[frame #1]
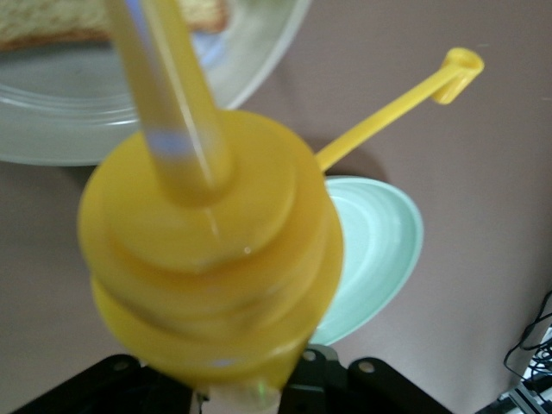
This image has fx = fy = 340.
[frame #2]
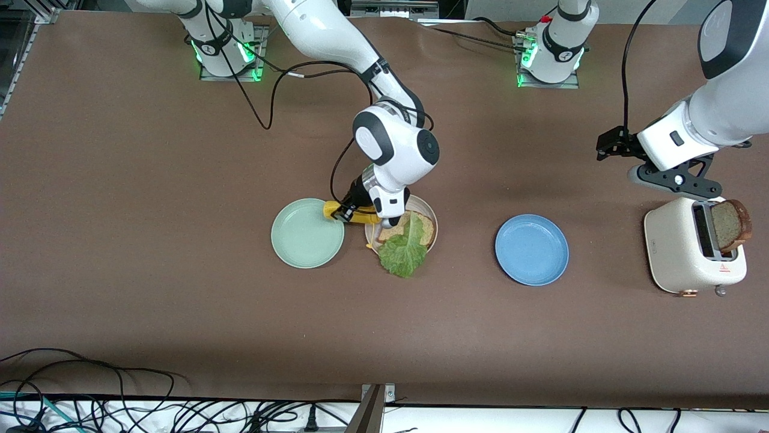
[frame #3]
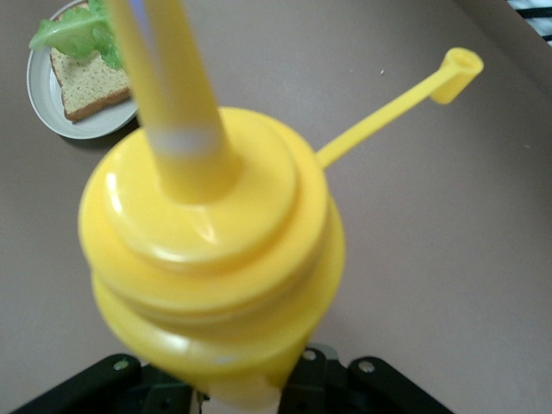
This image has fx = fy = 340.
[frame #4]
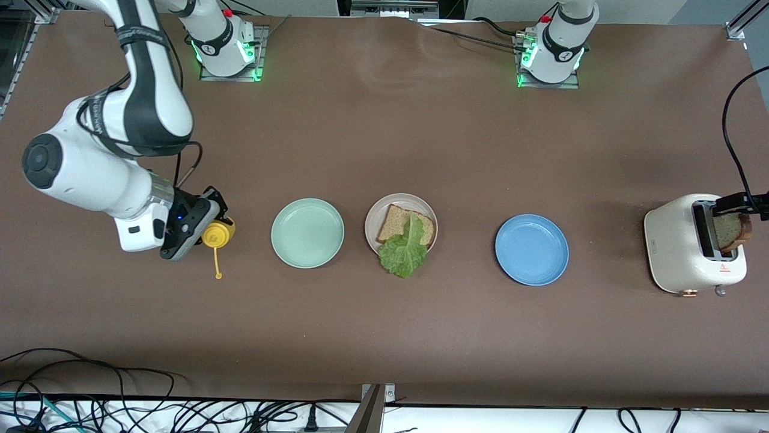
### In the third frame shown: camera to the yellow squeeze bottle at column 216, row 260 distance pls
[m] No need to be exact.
0.07

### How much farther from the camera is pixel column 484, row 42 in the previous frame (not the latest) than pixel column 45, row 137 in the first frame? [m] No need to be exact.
0.23

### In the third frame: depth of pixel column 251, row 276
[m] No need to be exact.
0.07

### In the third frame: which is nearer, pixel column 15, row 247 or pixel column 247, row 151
pixel column 247, row 151

